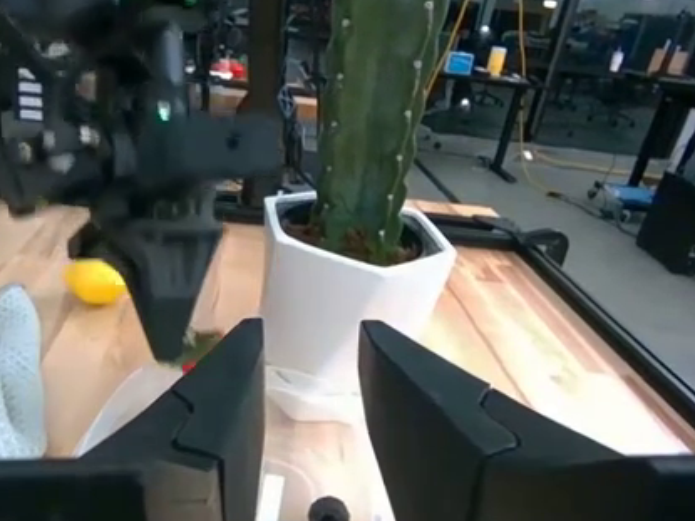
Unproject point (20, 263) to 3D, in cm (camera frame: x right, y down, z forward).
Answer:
(-34.0, 0.4, 52.7)

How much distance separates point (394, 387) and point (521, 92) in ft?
16.287

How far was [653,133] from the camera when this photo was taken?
4170 millimetres

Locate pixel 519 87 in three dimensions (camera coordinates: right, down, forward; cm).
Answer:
(136.3, -138.8, 456.2)

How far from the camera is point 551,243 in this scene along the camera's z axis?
2.624ft

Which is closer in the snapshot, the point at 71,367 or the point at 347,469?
the point at 347,469

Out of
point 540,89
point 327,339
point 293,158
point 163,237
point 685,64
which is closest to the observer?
point 163,237

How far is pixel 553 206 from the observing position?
4.171 m

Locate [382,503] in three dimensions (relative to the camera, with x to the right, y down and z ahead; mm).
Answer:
(21, 154, 353)

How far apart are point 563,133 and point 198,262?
17.445ft

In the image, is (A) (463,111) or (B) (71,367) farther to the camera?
(A) (463,111)

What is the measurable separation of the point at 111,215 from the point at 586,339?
51.5cm

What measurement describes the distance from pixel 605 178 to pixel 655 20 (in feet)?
4.179

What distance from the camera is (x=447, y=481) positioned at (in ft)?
0.237

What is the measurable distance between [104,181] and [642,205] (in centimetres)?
436.7

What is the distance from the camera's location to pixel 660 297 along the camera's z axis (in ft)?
9.867

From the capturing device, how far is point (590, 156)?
203.45 inches

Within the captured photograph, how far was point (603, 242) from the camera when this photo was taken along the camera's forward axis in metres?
3.655

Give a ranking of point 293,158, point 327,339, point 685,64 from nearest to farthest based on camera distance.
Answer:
point 327,339
point 293,158
point 685,64

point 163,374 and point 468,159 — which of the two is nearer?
point 163,374

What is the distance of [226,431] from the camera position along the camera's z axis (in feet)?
0.203

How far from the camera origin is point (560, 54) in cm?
485.1

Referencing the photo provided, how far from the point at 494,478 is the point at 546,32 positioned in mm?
5296
